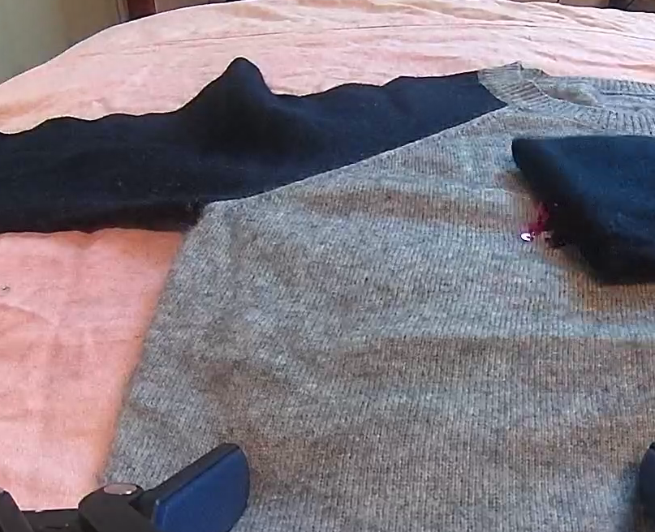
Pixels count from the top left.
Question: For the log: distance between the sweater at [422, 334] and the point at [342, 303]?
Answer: It's about 2.8 cm.

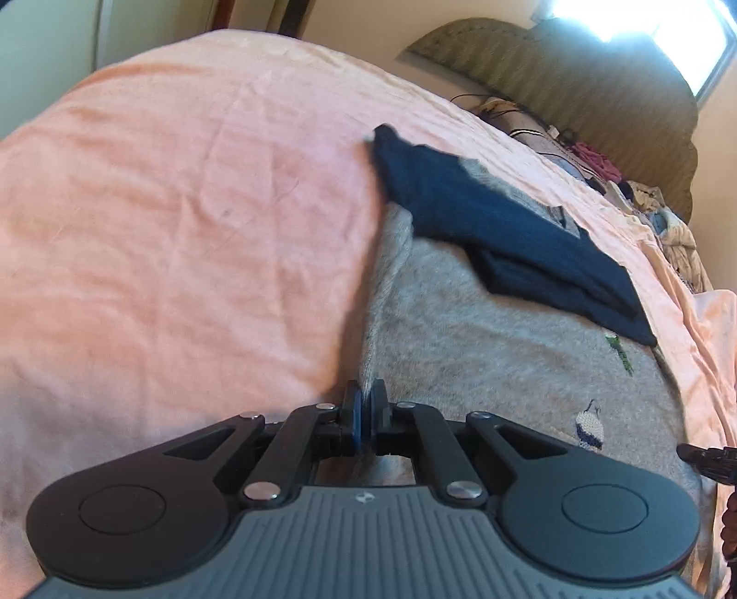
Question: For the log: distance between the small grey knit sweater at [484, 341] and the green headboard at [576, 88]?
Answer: It's about 153.6 cm.

